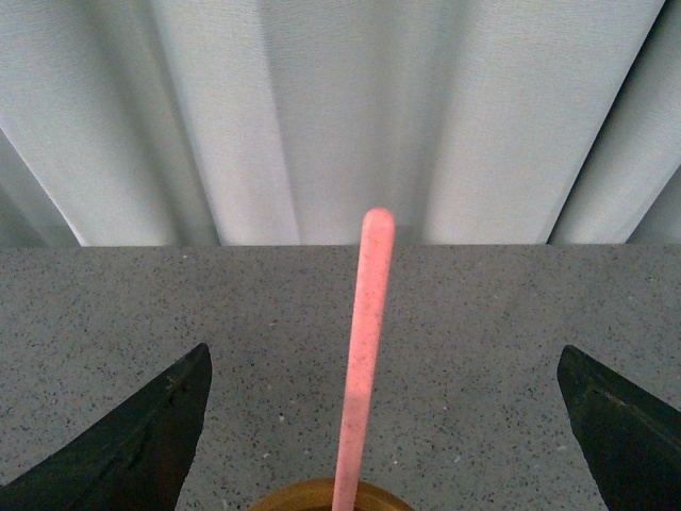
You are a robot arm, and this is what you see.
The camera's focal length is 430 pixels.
Tell me how far it is between the point at (x=116, y=218) and the point at (x=544, y=336). Report lengths in inches. Answer: 14.3
Need depth of the point at (x=527, y=171) from the camera. Report lengths in inches. Answer: 12.8
For this image, determine the depth of the point at (x=116, y=218). Report lengths in inches. Answer: 14.2
please estimate depth for the point at (x=436, y=216)
Report lengths in inches. Answer: 14.7
Where along the depth axis is the point at (x=481, y=129), counting from the camera in inches? Answer: 11.8
How far is the point at (x=655, y=32) to the point at (x=436, y=216) in inches? Answer: 7.6
Could you estimate how far the point at (x=516, y=382) is from the camera in inches? Answer: 11.6
I'm wondering how far the point at (x=481, y=129) is from the point at (x=516, y=382). Report lengths in inches. Answer: 7.1
